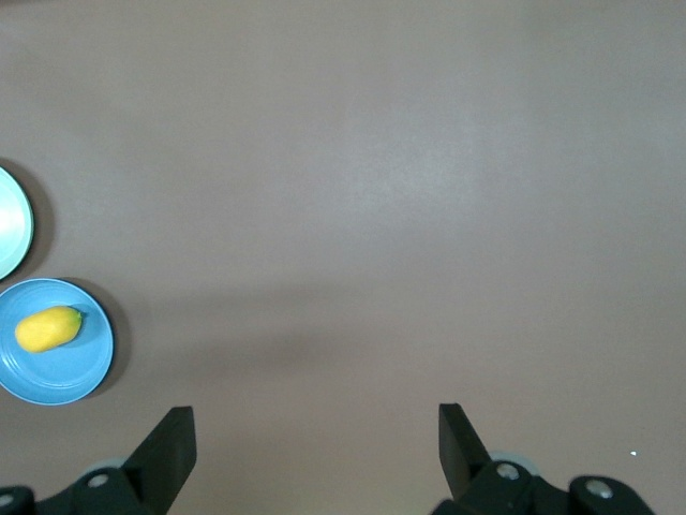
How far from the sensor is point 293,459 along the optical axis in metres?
0.662

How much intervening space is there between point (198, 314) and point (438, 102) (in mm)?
486

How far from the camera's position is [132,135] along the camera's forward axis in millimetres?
620

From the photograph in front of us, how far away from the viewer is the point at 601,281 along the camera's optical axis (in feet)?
2.071

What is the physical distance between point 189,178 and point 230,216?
0.277 feet

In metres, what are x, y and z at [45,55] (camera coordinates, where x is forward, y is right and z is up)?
(0.611, -0.446, 0.303)

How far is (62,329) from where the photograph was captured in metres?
0.596

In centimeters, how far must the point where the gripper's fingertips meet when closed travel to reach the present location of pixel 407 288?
48.4

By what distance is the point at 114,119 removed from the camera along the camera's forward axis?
2.028ft

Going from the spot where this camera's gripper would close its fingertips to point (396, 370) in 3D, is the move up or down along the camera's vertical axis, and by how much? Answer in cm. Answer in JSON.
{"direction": "down", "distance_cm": 11.4}

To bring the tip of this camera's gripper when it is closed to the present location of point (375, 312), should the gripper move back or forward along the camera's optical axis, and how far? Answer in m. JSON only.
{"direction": "forward", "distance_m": 0.476}

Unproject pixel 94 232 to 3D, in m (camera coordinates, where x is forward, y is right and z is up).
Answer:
(0.634, -0.386, 0.041)

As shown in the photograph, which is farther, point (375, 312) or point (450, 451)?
point (375, 312)

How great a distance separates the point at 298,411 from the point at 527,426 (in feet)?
1.196

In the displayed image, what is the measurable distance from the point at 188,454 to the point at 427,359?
21.32 inches

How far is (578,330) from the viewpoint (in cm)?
63.9

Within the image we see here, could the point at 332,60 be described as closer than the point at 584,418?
Yes

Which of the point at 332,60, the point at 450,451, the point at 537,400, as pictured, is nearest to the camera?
the point at 450,451

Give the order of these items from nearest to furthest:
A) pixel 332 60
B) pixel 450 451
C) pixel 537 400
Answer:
pixel 450 451 < pixel 332 60 < pixel 537 400

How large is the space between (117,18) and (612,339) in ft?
2.926

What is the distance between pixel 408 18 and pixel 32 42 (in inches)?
21.91

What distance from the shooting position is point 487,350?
64.3 cm

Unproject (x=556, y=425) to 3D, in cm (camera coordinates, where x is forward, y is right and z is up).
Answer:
(65.3, 33.5, -26.4)

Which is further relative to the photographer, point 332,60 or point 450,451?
point 332,60

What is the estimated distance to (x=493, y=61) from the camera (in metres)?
0.605

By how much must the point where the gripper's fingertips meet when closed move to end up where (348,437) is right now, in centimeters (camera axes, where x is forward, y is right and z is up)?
(49.4, 1.6, -22.3)

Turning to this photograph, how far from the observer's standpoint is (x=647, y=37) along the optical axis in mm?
599
